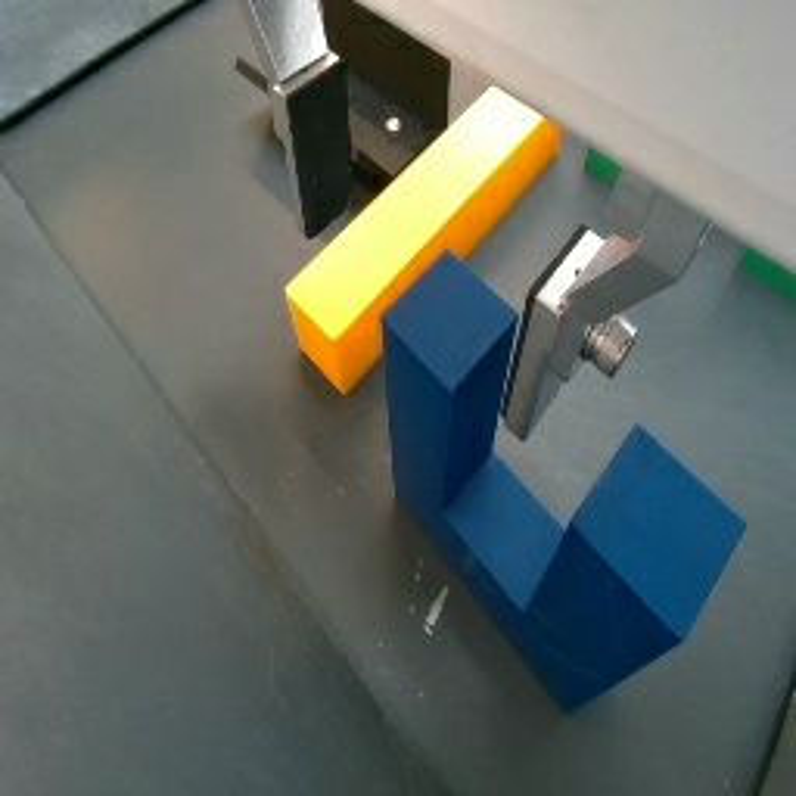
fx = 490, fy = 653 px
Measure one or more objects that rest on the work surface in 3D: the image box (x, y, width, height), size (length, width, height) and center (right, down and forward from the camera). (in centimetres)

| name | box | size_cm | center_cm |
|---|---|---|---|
| blue U-shaped block | [382, 255, 361, 454] | [9.7, 3.2, 10.1] | [4.1, 3.1, 17.4] |

